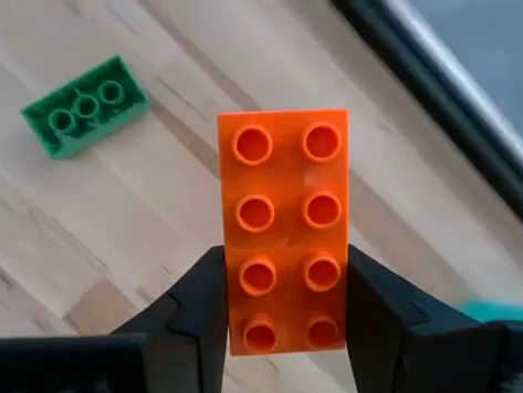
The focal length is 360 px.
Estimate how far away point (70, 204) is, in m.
0.225
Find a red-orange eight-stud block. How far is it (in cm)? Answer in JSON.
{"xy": [284, 209], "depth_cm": 8.6}
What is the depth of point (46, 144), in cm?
20.2
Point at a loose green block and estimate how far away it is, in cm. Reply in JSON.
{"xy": [86, 105], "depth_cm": 20.9}
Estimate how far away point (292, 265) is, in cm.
8.8
